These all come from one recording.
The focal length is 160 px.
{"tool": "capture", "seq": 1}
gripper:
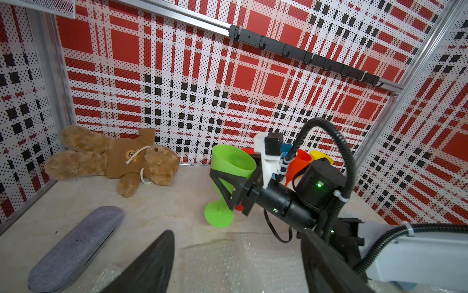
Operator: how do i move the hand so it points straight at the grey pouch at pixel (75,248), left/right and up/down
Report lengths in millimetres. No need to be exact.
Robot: left: 293 mm / down: 205 mm
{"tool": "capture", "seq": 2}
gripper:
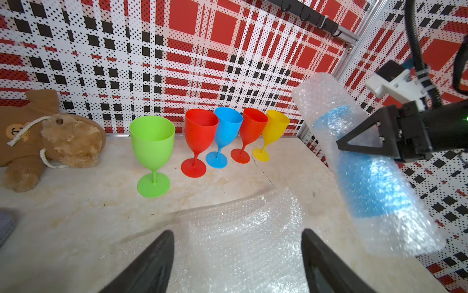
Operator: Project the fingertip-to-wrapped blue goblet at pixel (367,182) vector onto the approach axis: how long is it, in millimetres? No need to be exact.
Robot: 126 mm
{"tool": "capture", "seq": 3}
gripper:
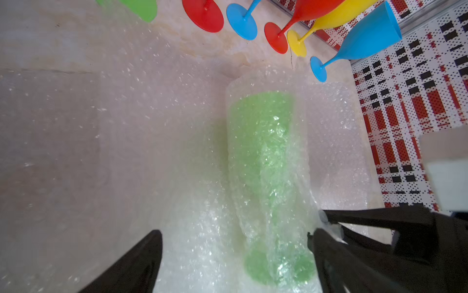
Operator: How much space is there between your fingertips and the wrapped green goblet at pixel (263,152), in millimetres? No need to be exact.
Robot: 84 mm
